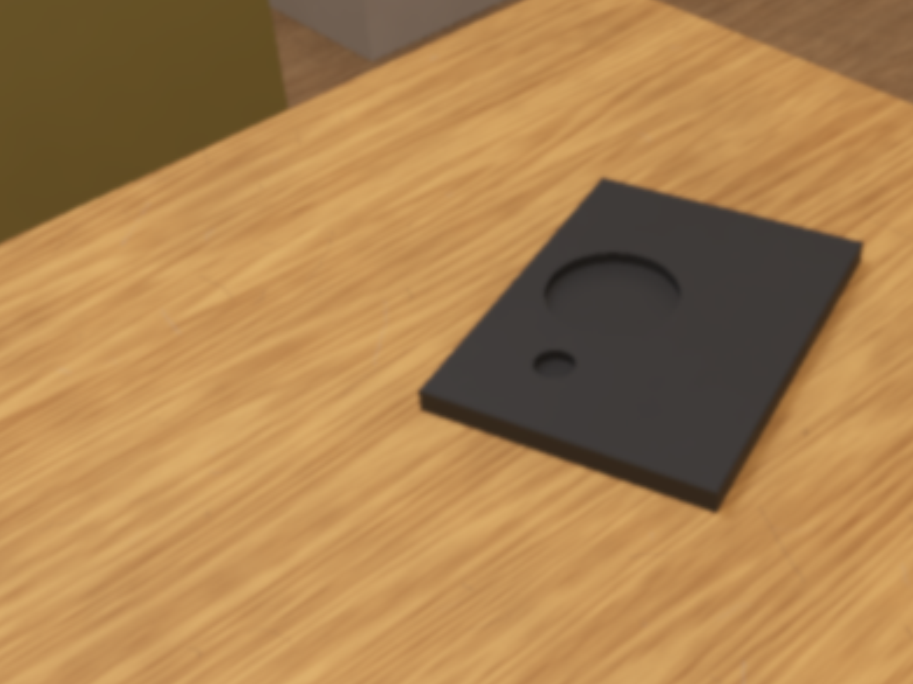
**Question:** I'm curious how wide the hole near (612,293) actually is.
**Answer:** 4.3 centimeters

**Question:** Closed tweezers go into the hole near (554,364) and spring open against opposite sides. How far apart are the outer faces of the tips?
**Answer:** 1.3 centimeters

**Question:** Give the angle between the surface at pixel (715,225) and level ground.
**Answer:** 0 deg

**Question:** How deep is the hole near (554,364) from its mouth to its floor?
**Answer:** 0.4 centimeters

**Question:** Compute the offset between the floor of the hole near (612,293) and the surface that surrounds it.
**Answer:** 0.4 centimeters

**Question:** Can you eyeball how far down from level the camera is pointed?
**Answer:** 40 deg

